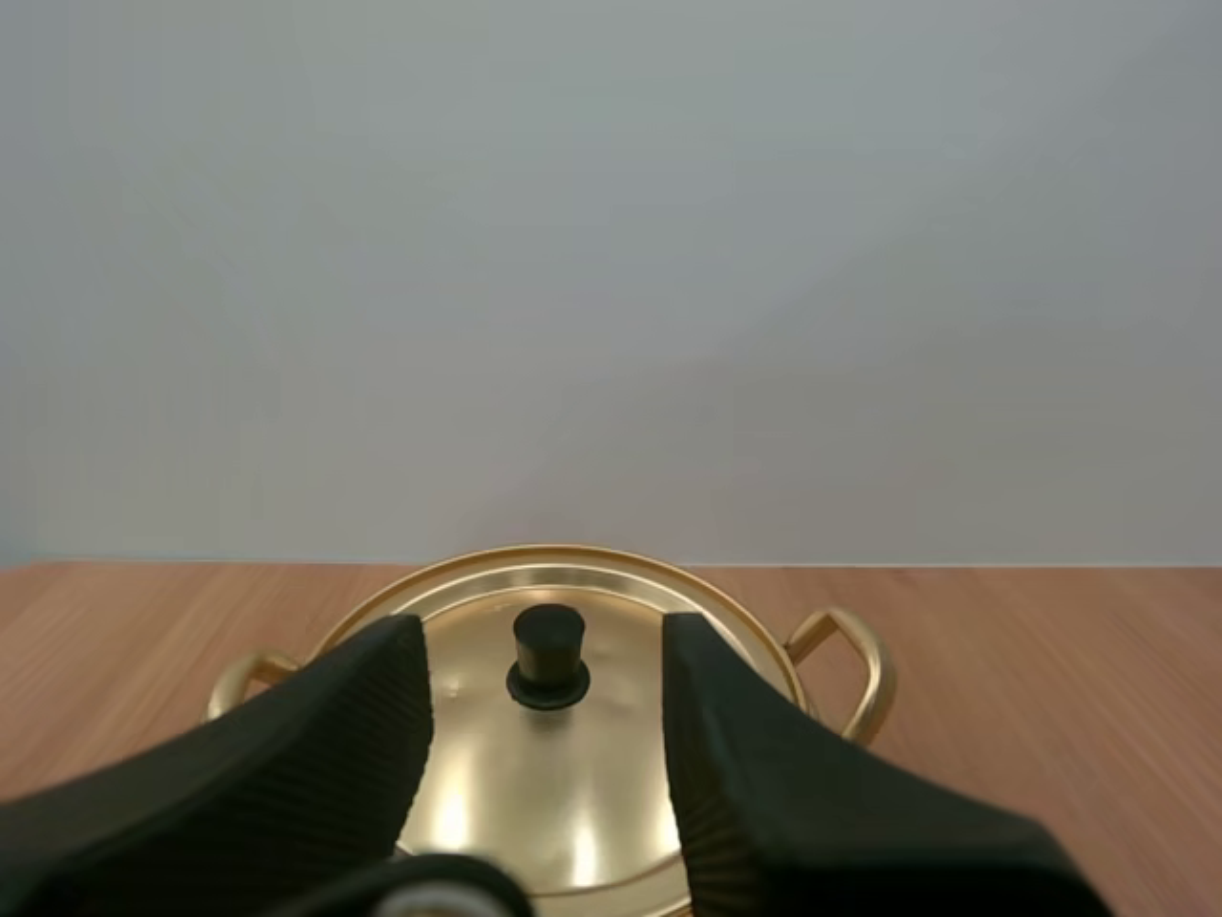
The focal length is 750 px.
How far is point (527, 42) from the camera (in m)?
0.331
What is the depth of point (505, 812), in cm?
20.4
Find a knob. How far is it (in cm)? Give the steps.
Pixel: (548, 656)
Edge pixels: (547, 604), (547, 709)
Span in pixels = 709 - 604 = 105 px
Real span ~ 3.3 cm
Depth = focal length * real span / span in pixels = 750 * 3.3 / 105 = 23.6 cm
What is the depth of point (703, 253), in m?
0.376
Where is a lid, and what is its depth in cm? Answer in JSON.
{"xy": [575, 767], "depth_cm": 21.7}
